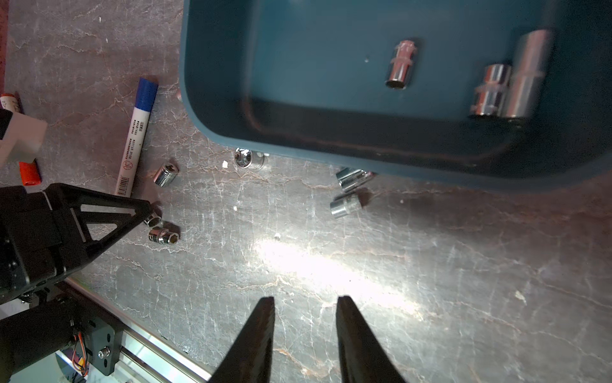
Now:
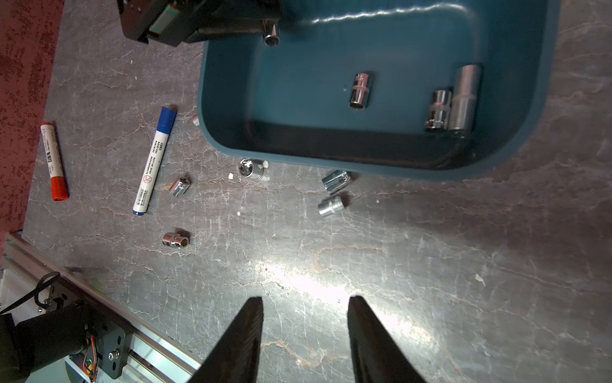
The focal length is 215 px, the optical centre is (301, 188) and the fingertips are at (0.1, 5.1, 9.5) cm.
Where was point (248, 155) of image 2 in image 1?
[244, 145]
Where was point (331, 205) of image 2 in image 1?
[346, 205]
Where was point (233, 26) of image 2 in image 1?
out of view
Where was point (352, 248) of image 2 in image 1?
[368, 254]
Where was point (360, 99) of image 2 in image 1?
[402, 75]
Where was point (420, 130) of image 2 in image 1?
[463, 117]
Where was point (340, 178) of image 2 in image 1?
[358, 173]
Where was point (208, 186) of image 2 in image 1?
[199, 176]
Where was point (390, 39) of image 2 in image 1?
out of view
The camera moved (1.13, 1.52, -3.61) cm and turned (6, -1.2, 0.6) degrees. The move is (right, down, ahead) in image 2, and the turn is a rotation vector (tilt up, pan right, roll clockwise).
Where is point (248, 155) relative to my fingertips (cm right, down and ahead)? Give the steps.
In image 1: (244, 145)
Lens distortion: small
Without the rotation = (244, 145) rotated by (-6, 1.2, -0.6) degrees = (249, 169)
Parallax in y = 169 − 155 = 14 px
Pixels from centre = 169 − 188 = -19 px
Depth = (focal length × move down − pixels from centre × move ahead) ÷ parallax = (215 × 1.52 − (-19) × (-3.61)) ÷ 14 = (326.8 − 68.59) ÷ 14 = 258.21 ÷ 14 = 18.4 cm
Right of the camera ≈ -4.5 cm
Down from the camera ≈ -2.6 cm
Offset = (right, down, depth) − fingertips = (-4.5, -2.6, 18.4) − (0.1, 5.1, 9.5) = (-4.6, -7.7, 8.9) cm
Between the fingers? no
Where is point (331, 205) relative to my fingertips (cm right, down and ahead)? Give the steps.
In image 1: (346, 205)
Lens distortion: small
Without the rotation = (346, 205) rotated by (-6, 1.2, -0.6) degrees = (352, 228)
Parallax in y = 228 − 205 = 23 px
Pixels from centre = 228 − 188 = 40 px
Depth = (focal length × move down − pixels from centre × move ahead) ÷ parallax = (215 × 1.52 − 40 × (-3.61)) ÷ 23 = (326.8 − (-144.4)) ÷ 23 = 471.2 ÷ 23 = 20.5 cm
Right of the camera = (x − centre x) × depth ÷ focal length = (331 − 301) × 20.5 ÷ 215 = 2.9 cm
Down from the camera = (y − centre y) × depth ÷ focal length = (205 − 188) × 20.5 ÷ 215 = 1.6 cm
Offset = (right, down, depth) − fingertips = (2.9, 1.6, 20.5) − (0.1, 5.1, 9.5) = (2.8, -3.5, 11.0) cm
Between the fingers? no
